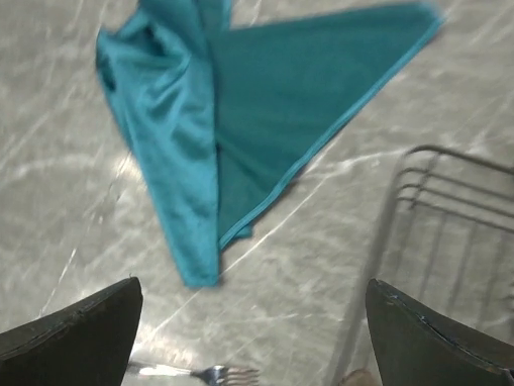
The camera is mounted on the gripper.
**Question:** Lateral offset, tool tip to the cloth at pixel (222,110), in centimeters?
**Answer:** 4.5 cm to the left

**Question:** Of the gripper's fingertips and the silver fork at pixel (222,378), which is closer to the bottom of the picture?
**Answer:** the silver fork at pixel (222,378)

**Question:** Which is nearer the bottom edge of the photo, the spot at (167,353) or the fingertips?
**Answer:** the spot at (167,353)

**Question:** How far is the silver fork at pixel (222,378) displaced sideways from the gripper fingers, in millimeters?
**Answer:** 40 mm to the left

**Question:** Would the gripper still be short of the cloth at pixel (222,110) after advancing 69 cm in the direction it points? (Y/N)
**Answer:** N

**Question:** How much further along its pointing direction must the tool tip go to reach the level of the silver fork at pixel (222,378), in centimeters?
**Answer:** 7.2 cm

